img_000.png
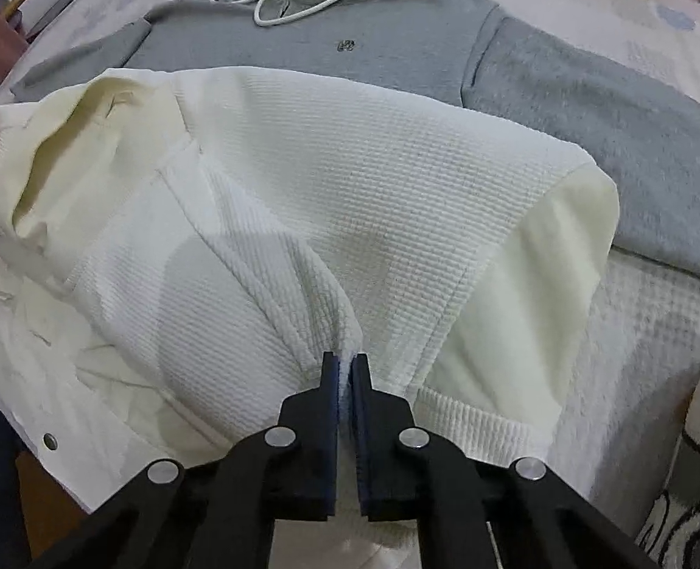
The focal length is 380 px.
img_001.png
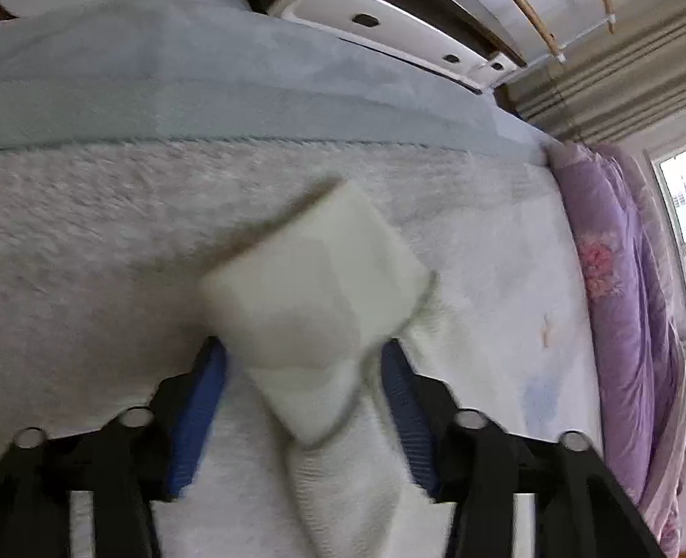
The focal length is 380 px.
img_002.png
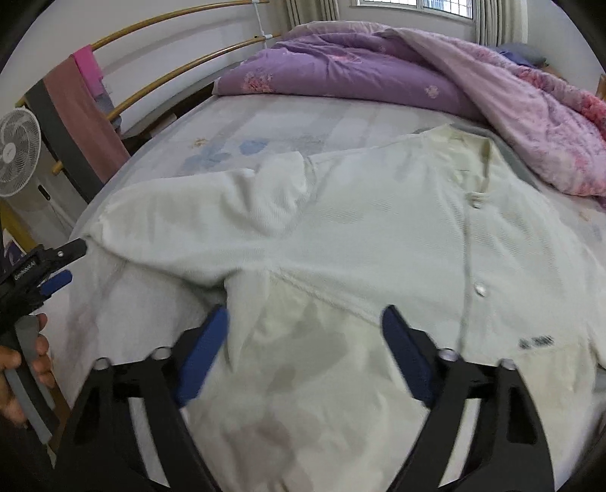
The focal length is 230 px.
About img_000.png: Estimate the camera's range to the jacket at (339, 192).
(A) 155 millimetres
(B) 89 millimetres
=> A
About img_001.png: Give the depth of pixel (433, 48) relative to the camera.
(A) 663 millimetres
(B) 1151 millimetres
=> B
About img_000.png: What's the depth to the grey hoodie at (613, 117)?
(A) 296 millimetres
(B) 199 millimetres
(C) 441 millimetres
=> B
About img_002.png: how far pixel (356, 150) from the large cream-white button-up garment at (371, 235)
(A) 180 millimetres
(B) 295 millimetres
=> A
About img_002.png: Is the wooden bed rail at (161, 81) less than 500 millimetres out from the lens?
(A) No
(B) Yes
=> A
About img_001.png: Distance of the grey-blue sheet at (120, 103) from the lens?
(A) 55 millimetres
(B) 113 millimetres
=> B
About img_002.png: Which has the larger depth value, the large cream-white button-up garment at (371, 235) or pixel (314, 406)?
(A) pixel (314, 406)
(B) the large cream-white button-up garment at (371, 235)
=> B
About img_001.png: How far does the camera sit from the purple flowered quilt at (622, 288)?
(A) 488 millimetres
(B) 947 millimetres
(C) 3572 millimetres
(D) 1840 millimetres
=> A
